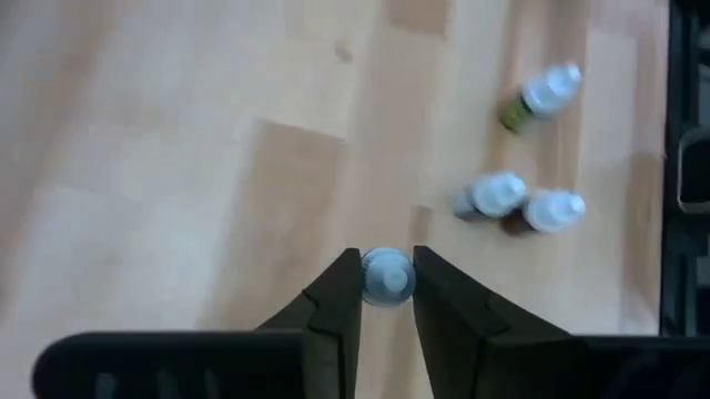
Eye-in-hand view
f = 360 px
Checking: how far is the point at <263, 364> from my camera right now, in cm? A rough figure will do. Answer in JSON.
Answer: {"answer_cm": 3}
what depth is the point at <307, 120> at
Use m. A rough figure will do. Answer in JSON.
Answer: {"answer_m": 0.19}
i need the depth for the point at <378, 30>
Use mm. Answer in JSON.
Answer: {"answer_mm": 204}
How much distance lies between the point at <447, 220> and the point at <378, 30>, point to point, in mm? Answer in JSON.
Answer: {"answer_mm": 114}
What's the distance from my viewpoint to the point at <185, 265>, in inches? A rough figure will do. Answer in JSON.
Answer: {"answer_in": 7}
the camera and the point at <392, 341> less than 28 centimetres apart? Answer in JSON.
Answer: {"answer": true}
